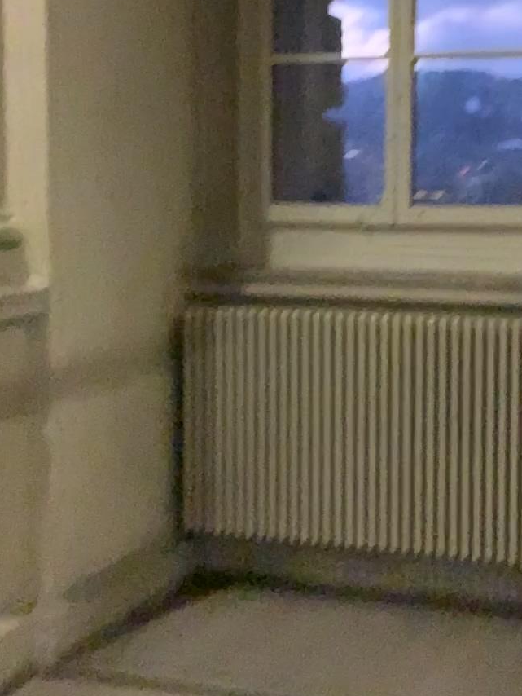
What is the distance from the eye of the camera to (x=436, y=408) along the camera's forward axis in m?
4.82

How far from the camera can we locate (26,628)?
4558 millimetres

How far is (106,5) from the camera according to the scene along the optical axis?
15.6 feet

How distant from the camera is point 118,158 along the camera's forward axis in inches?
193

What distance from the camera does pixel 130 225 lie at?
500cm

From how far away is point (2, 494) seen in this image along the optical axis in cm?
453

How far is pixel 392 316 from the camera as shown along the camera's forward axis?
15.9 feet

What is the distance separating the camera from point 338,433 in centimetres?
498

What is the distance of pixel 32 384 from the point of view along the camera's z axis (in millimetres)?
4580
